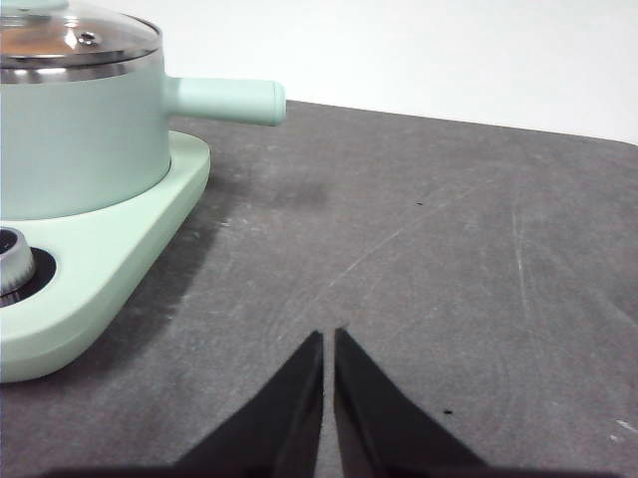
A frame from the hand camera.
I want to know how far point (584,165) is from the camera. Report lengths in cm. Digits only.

60.3

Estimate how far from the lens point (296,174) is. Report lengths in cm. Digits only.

48.7

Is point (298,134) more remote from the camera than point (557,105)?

Nope.

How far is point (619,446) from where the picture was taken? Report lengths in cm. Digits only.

24.7

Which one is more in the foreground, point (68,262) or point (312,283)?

point (68,262)

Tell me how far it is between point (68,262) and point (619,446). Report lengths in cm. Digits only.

31.5

